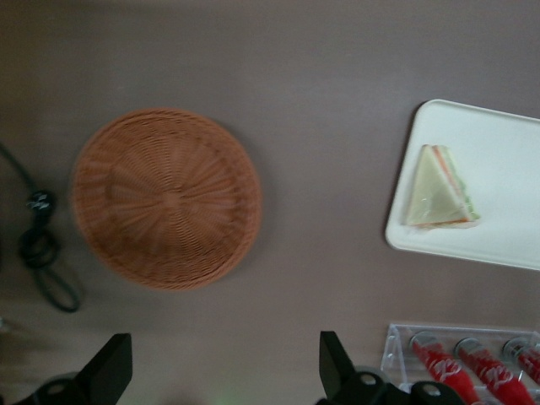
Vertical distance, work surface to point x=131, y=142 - 3.0 cm
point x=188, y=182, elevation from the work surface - 1.7 cm
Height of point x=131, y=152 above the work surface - 2.4 cm
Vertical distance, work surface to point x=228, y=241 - 3.4 cm
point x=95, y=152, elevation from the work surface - 4.7 cm
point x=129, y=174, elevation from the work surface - 2.1 cm
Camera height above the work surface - 56.2 cm
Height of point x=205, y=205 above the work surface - 1.8 cm
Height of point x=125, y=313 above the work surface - 0.0 cm
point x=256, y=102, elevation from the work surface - 0.0 cm
